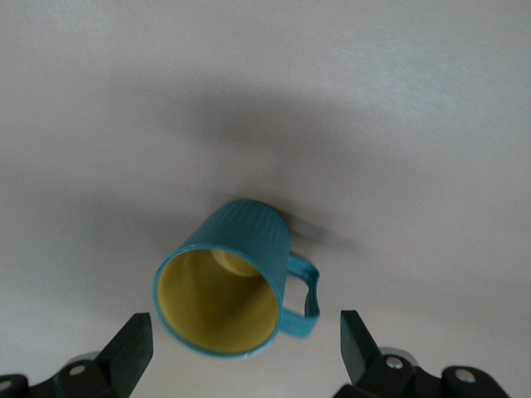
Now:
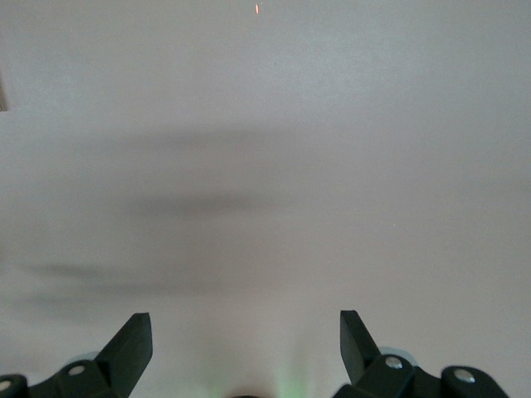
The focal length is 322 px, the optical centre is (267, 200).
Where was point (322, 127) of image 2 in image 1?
[389, 154]
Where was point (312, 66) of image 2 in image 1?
[417, 17]
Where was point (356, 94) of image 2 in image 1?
[488, 109]
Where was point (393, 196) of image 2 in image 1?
[473, 328]
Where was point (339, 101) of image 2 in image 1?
[446, 113]
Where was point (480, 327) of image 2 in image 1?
out of view
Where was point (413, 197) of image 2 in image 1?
[512, 343]
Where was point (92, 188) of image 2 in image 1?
out of view
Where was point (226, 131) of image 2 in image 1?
[196, 99]
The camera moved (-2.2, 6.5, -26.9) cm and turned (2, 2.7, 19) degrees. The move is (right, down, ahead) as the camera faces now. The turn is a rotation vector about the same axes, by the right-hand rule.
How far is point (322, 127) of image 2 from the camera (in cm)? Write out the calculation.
Same point in image 1: (389, 154)
Lens distortion: small
Without the rotation = (389, 154) rotated by (-2, -2.7, -19) degrees = (352, 132)
Parallax in x = 352 - 322 = 30 px
Pixels from centre = 352 - 267 = 85 px
Depth = (focal length * move right - pixels from centre * move ahead) / parallax = (322 * (-2.2) - 85 * (-26.9)) / 30 = (-708.4 - (-2286.5)) / 30 = 1578.1 / 30 = 52.6 cm
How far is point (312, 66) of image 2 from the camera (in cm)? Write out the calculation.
Same point in image 1: (417, 17)
Lens distortion: small
Without the rotation = (417, 17) rotated by (-2, -2.7, -19) degrees = (333, -1)
Parallax in y = -1 - 66 = -67 px
Pixels from centre = -1 - 200 = -201 px
Depth = (focal length * move down - pixels from centre * move ahead) / parallax = (322 * 6.5 - (-201) * (-26.9)) / (-67) = (2093 - 5406.9) / (-67) = -3313.9 / (-67) = 49.5 cm
